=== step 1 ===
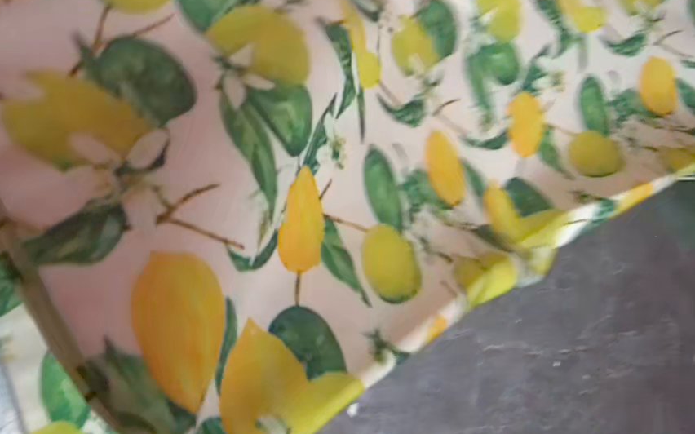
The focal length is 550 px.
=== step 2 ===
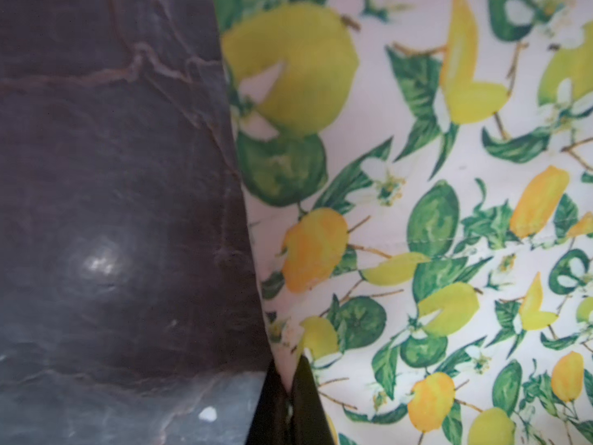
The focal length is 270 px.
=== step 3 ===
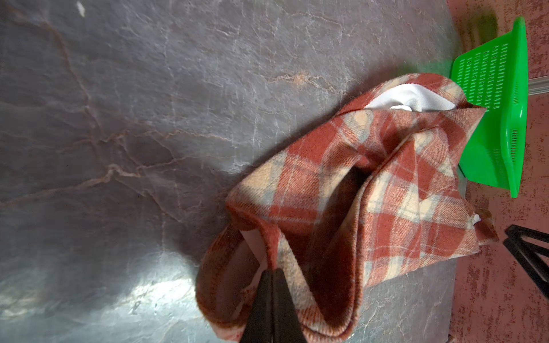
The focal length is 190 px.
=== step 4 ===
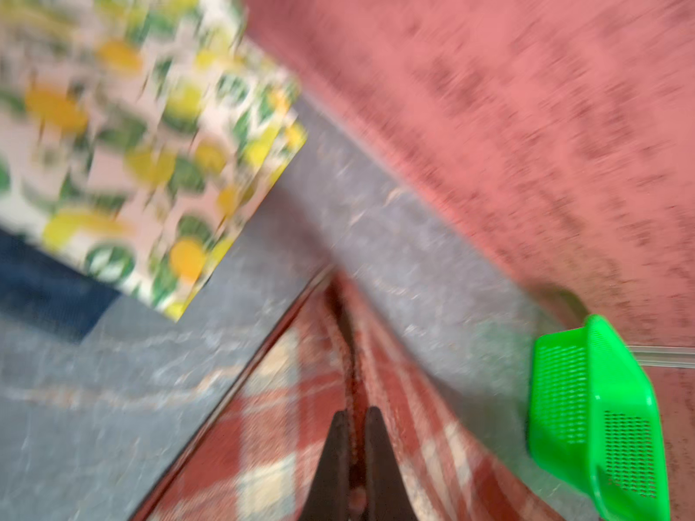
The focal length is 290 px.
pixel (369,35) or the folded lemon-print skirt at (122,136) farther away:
Pixel (369,35).
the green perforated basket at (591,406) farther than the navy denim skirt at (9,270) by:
0.248 m.
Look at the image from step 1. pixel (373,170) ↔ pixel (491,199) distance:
0.056 m.
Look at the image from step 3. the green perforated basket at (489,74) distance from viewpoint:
0.365 m.
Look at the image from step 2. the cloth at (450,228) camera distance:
0.097 m.
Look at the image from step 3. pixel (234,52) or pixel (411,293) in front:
Pixel (234,52).
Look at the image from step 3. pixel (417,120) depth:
0.277 m.
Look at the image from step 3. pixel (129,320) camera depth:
0.108 m.
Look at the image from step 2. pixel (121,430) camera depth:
0.094 m.
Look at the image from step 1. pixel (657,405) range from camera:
0.463 m.
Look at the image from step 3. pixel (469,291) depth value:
0.576 m.
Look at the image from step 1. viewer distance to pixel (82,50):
0.116 m.
